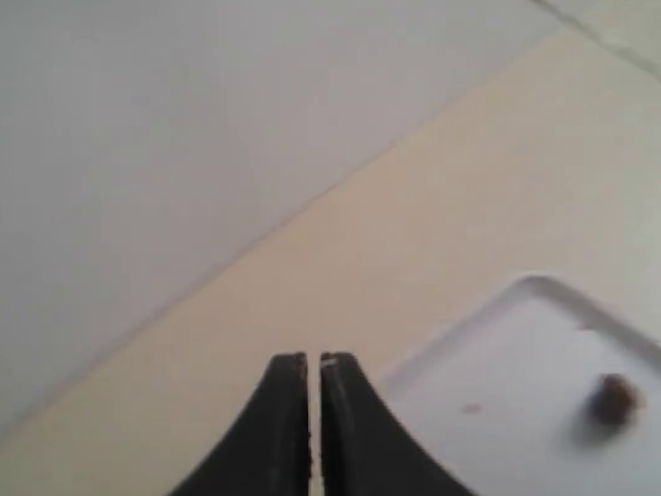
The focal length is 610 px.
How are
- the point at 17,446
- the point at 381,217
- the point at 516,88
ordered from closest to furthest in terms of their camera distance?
the point at 17,446, the point at 381,217, the point at 516,88

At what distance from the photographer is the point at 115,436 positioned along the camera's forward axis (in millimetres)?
408

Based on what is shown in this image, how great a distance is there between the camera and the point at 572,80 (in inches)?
25.78

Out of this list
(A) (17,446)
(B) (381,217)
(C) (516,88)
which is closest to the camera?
(A) (17,446)

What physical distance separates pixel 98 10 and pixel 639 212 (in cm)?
43.0

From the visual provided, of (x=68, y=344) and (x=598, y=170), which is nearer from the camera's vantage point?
(x=68, y=344)

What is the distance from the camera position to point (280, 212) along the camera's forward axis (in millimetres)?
513

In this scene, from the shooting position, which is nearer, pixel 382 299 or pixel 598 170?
pixel 382 299

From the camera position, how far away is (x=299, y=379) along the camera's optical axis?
103 mm

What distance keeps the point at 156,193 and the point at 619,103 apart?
472 mm

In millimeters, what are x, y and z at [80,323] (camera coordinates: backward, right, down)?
(-412, -171, 52)

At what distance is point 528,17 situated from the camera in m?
0.65

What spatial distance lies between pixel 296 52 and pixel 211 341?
21.9 cm

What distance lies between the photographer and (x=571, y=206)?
520 millimetres

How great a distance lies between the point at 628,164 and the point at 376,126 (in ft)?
0.73

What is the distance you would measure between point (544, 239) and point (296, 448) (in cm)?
44.0

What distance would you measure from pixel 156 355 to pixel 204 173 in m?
0.14

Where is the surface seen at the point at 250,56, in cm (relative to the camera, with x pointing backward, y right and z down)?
(-39.6, -5.2, -12.6)

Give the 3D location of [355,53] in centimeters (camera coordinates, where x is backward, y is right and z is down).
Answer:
(-47.2, 2.0, -15.1)

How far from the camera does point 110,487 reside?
0.38m

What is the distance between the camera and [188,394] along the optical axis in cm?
42.4

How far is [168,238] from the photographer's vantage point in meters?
0.43

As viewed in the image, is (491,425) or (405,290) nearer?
(491,425)
